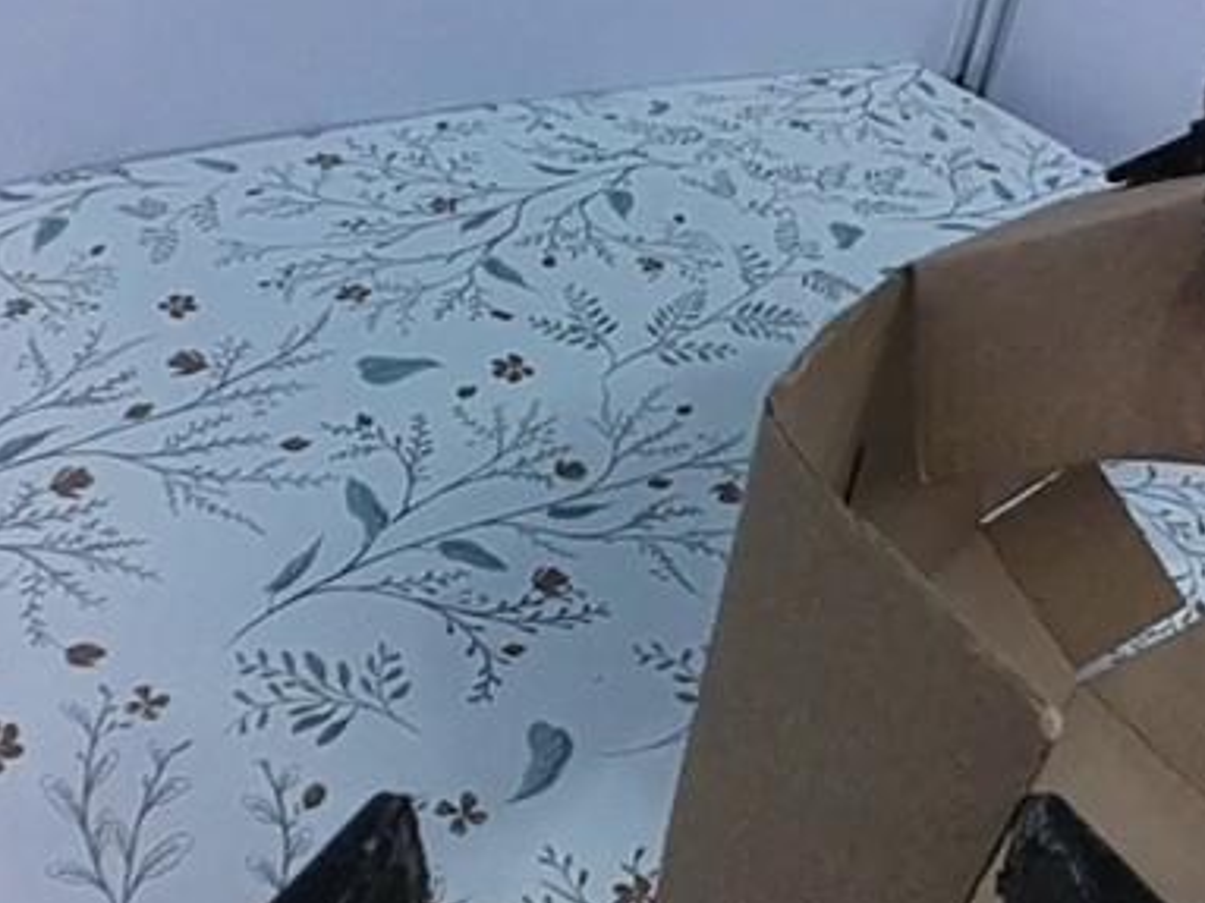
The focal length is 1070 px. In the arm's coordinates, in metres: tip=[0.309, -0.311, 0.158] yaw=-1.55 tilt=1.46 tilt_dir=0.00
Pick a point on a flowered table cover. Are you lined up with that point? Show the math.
Flowered table cover: pixel (190, 501)
Going straight down, the gripper lands: below the image
Gap right in the image ≈ -0.144 m
Gap up in the image ≈ 0.186 m
Image right, in the arm's axes = (cos(yaw), sin(yaw)) = (cos(-1.55), sin(-1.55)) = (0.021, -1.000)
Image up, in the arm's axes = (-sin(yaw), cos(yaw)) = (1.000, 0.021)
Move = gap right · image right + gap up · image up = -0.144 · (0.021, -1.000) + 0.186 · (1.000, 0.021) = (0.183, 0.148) m
Goal = tip + move = (0.309, -0.311) + (0.183, 0.148) = (0.492, -0.163) m
Length of the move = √(0.183² + 0.148²) = 0.235 m
Lined up (within 0.02 m)? 0.235 ≥ 0.02, so no
